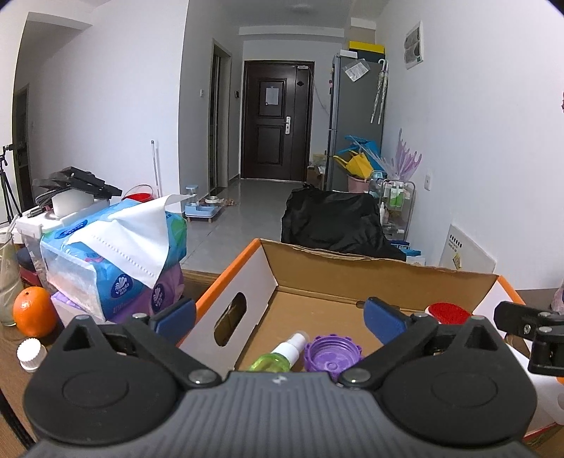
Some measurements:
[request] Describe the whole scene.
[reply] A black gripper reaches over an open cardboard box that holds a bottle with green contents, a purple ridged round item and something red. To the left are a blue patterned package and an orange round object. Behind them is a room with white walls, a grey floor and a dark closed door.
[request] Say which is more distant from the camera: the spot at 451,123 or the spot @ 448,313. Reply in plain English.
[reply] That's the spot at 451,123.
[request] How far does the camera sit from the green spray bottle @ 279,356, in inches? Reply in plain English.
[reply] Depth: 8.2 inches.
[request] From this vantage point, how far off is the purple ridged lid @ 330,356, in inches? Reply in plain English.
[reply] About 8.8 inches.
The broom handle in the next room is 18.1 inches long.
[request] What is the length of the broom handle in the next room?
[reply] 18.1 inches
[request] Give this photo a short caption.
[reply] Gripper over an open box indoors
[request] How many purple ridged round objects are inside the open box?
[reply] One
